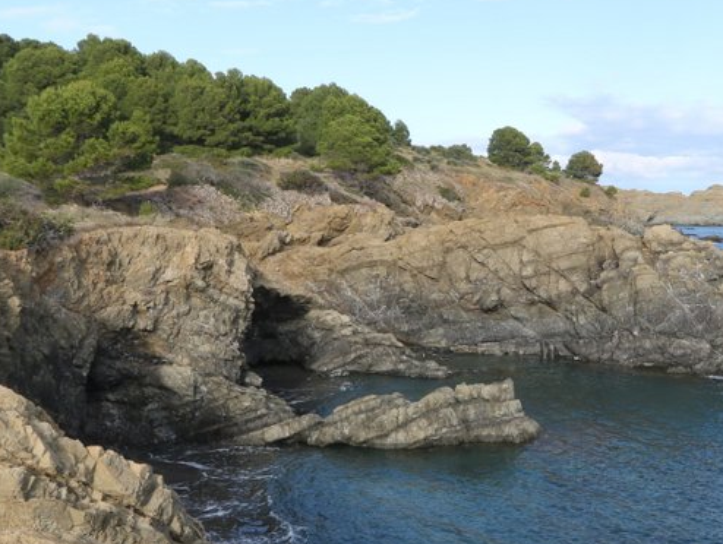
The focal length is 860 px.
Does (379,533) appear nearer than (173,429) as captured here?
Yes

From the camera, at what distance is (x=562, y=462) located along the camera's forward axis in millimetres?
36869

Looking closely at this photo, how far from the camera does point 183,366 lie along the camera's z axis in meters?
41.3

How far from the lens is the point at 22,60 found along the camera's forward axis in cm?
7521

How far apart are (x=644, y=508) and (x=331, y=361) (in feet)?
82.9

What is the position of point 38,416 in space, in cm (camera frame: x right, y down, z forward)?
(-690, 312, 1909)

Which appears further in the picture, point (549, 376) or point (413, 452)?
point (549, 376)

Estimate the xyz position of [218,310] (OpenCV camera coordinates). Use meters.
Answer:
(-7.05, 1.96, 43.68)

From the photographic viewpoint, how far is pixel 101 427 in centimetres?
3935

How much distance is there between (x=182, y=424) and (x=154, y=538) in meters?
23.6

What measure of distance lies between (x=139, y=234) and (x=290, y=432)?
40.5 ft

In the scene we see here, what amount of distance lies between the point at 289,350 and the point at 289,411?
13.5 m

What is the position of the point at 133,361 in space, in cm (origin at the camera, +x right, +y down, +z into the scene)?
(-1054, 423, 4110)

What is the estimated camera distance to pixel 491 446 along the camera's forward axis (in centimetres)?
3879

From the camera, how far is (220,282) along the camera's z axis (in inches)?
1743

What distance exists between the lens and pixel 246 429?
40192mm

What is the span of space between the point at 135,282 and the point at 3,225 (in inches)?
248

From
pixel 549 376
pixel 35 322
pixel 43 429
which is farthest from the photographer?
pixel 549 376

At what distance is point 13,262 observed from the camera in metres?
36.3

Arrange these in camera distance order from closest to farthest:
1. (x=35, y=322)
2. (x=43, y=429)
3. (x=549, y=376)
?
(x=43, y=429) → (x=35, y=322) → (x=549, y=376)

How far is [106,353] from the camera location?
41093 mm

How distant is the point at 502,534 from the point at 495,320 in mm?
30392
